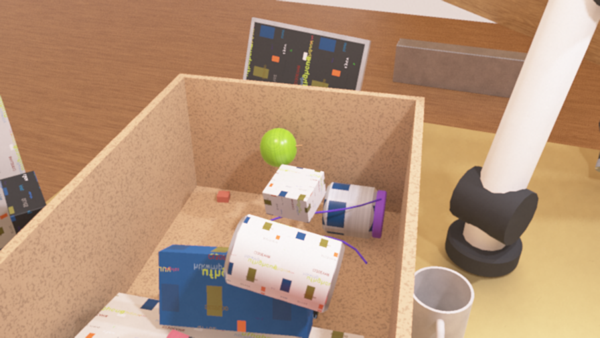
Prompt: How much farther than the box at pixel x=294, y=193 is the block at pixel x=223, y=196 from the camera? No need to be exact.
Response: approx. 17 centimeters

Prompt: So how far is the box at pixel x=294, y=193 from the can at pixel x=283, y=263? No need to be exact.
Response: approx. 27 centimeters

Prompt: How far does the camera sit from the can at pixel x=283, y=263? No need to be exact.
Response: approx. 52 centimeters

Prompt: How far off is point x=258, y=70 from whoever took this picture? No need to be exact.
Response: approx. 128 centimeters

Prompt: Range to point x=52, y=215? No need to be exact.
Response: approx. 59 centimeters

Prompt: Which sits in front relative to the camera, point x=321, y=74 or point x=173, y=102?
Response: point x=173, y=102

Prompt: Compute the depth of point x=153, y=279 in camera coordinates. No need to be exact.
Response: approx. 80 centimeters

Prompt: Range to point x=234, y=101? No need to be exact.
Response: approx. 89 centimeters

